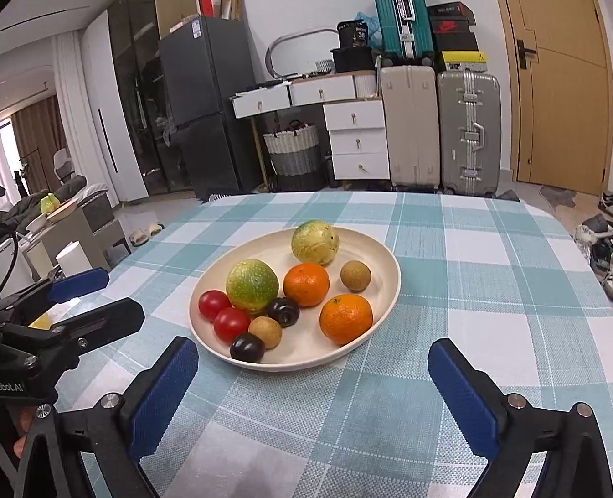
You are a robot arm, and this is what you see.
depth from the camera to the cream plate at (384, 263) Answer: 0.26 metres, roughly.
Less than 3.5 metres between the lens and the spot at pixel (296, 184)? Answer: Yes
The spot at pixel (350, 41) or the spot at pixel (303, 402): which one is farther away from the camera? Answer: The spot at pixel (350, 41), by depth.
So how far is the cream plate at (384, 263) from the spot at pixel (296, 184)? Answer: My estimate is 1.70 metres.
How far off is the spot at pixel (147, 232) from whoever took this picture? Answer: Its depth is about 1.82 metres.
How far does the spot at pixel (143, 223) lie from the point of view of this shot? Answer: Around 2.22 metres.
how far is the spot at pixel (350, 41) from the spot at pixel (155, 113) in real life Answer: Around 1.82 metres.
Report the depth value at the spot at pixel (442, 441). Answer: Around 0.12 metres.
